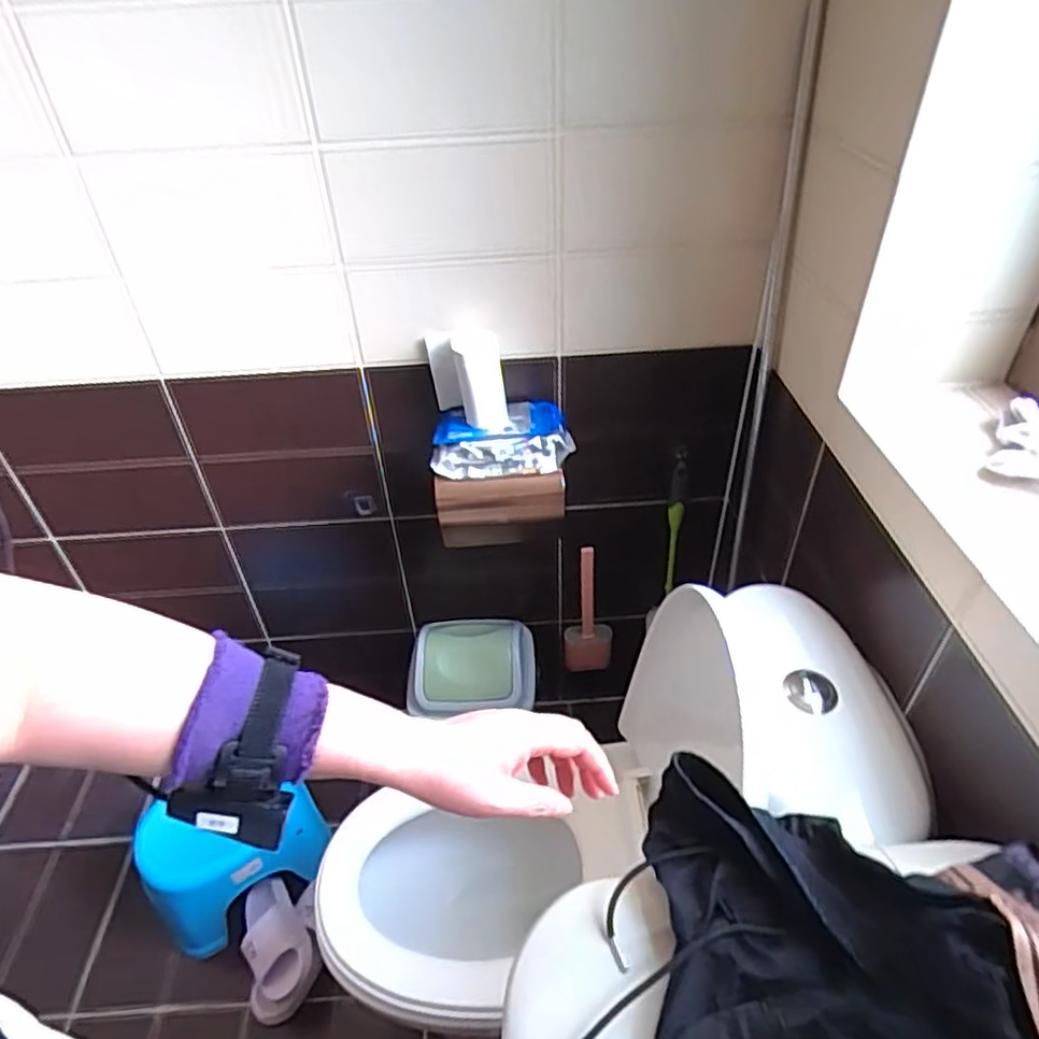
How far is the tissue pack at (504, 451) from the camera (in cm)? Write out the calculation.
Edges: (430, 455), (574, 443)
Actual span ≈ 22.5 cm
Apparent span = √((574 - 430)² + (455 - 443)²) = 144 px
Focal length ≈ 700 px
Distance = focal length · actual span / apparent span = 700 · 22.5 / 144 = 109.4 cm
